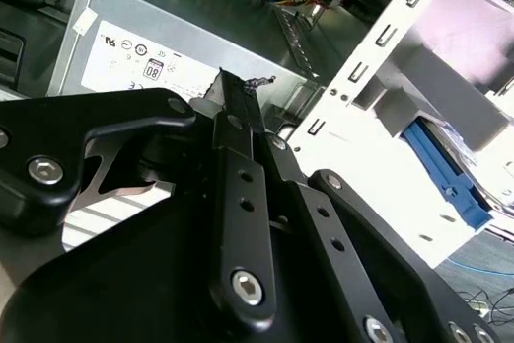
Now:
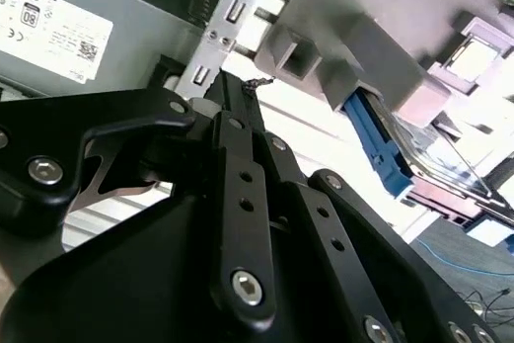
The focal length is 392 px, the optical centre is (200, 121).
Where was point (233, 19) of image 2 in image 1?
[354, 79]
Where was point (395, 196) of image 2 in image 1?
[475, 229]
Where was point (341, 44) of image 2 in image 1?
[399, 74]
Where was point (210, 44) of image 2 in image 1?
[329, 100]
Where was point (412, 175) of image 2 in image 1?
[490, 209]
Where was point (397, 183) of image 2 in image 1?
[476, 217]
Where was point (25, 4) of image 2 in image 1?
[150, 60]
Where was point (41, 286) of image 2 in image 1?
on the gripper
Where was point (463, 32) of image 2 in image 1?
out of view
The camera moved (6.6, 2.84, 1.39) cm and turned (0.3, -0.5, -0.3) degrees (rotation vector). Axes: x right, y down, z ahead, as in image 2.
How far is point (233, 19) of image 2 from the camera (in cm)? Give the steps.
In image 1: (354, 79)
Lens distortion: small
With the camera's turn undone = (354, 79) rotated by (-0.3, 0.5, 0.3) degrees = (358, 82)
Disparity in x = 358 − 233 = 125 px
Pixels from centre = 358 − 200 = 158 px
Depth = (focal length × move right − pixels from centre × move ahead) ÷ disparity = (392 × 6.6 − 158 × 1.39) ÷ 125 = (2587.2 − 219.62) ÷ 125 = 2367.58 ÷ 125 = 18.9 cm
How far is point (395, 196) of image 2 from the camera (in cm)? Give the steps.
In image 1: (475, 229)
Lens distortion: small
With the camera's turn undone = (475, 229) rotated by (-0.3, 0.5, 0.3) degrees = (480, 233)
Disparity in x = 480 − 395 = 85 px
Pixels from centre = 480 − 200 = 280 px
Depth = (focal length × move right − pixels from centre × move ahead) ÷ disparity = (392 × 6.6 − 280 × 1.39) ÷ 85 = (2587.2 − 389.2) ÷ 85 = 2198 ÷ 85 = 25.9 cm
